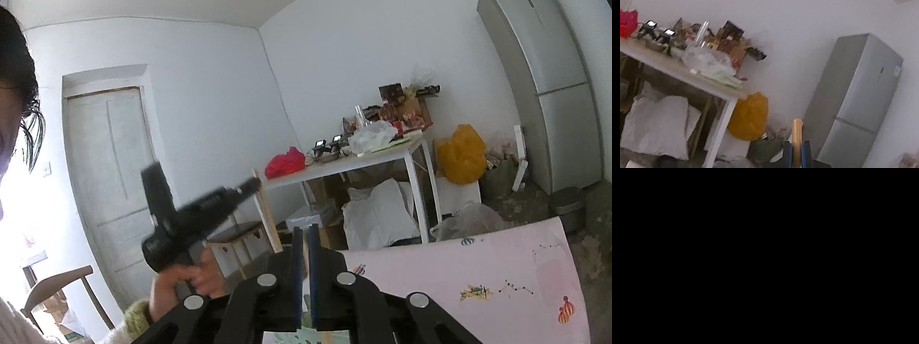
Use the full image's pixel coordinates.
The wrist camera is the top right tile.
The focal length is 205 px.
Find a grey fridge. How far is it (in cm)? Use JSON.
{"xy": [858, 105], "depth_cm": 194.5}
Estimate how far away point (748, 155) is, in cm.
191.2
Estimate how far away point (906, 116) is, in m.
1.876
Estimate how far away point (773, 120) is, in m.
2.271
